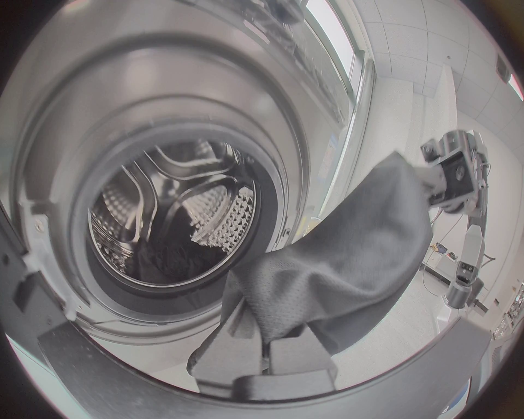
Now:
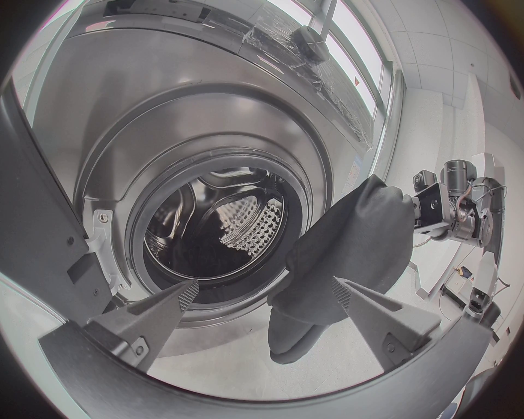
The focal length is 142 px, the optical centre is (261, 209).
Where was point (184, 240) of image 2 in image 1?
[150, 243]
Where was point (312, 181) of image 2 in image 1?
[286, 160]
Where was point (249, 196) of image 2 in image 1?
[218, 186]
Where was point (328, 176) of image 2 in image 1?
[304, 155]
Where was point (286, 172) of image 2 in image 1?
[255, 148]
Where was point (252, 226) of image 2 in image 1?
[224, 219]
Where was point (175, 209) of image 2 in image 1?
[136, 208]
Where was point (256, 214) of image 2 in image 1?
[228, 205]
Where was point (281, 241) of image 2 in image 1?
[257, 232]
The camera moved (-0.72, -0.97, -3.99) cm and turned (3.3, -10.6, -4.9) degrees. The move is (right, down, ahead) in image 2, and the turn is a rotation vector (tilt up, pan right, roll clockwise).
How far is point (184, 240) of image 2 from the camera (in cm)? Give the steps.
In image 1: (150, 243)
Lens distortion: too large to triangulate
Depth by eye ~ 43.2 cm
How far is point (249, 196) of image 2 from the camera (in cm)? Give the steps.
In image 1: (218, 186)
Lens distortion: small
Corrected for the turn = (218, 186) rotated by (-3.3, 10.6, 4.9) degrees = (247, 193)
Shift in y = 193 - 196 = -3 px, too small to triangulate
Depth by eye ~ 55.3 cm
